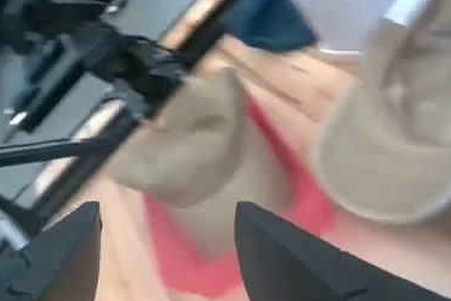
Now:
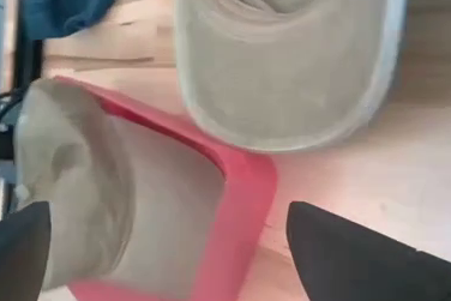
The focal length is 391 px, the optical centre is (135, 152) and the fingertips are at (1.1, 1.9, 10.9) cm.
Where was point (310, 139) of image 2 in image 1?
[372, 214]
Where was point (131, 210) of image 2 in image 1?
[226, 180]
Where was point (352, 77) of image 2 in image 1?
[419, 195]
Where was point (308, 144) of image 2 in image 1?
[369, 216]
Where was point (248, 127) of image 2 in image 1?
[339, 184]
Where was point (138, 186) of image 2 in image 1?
[240, 168]
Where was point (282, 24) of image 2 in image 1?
[405, 144]
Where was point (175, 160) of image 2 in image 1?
[274, 172]
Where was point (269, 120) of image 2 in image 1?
[355, 189]
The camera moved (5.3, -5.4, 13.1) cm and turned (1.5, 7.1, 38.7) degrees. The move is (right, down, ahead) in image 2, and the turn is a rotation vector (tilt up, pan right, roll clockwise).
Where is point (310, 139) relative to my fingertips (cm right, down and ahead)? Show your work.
Same point in image 1: (372, 214)
Lens distortion: small
Without the rotation = (372, 214) rotated by (-1.5, -7.1, -38.7) degrees = (304, 83)
Shift in y = 83 - 139 = -56 px
Pixels from centre = 83 - 152 = -69 px
Depth = (focal length * move down - pixels from centre * move ahead) / shift = (391 * (-5.4) - (-69) * 13.1) / (-56) = (-2111.4 - (-903.9)) / (-56) = -1207.5 / (-56) = 21.6 cm
Right of the camera = (x - centre x) * depth / focal length = (310 - 135) * 21.6 / 391 = 9.7 cm
Down from the camera = (y - centre y) * depth / focal length = (139 - 152) * 21.6 / 391 = -0.7 cm
From the fingertips = (right, down, depth) - fingertips = (9.7, -0.7, 21.6) - (1.1, 1.9, 10.9) = (8.6, -2.6, 10.7) cm
Would closing now pinch that exact spot? no
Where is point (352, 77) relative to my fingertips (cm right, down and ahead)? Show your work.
Same point in image 1: (419, 195)
Lens distortion: small
Without the rotation = (419, 195) rotated by (-1.5, -7.1, -38.7) degrees = (324, 43)
Shift in y = 43 - 77 = -34 px
Pixels from centre = 43 - 152 = -109 px
Depth = (focal length * move down - pixels from centre * move ahead) / shift = (391 * (-5.4) - (-109) * 13.1) / (-34) = (-2111.4 - (-1427.9)) / (-34) = -683.5 / (-34) = 20.1 cm
Right of the camera = (x - centre x) * depth / focal length = (352 - 135) * 20.1 / 391 = 11.2 cm
Down from the camera = (y - centre y) * depth / focal length = (77 - 152) * 20.1 / 391 = -3.9 cm
From the fingertips = (right, down, depth) - fingertips = (11.2, -3.9, 20.1) - (1.1, 1.9, 10.9) = (10.1, -5.8, 9.2) cm
Would closing now pinch that exact spot? no
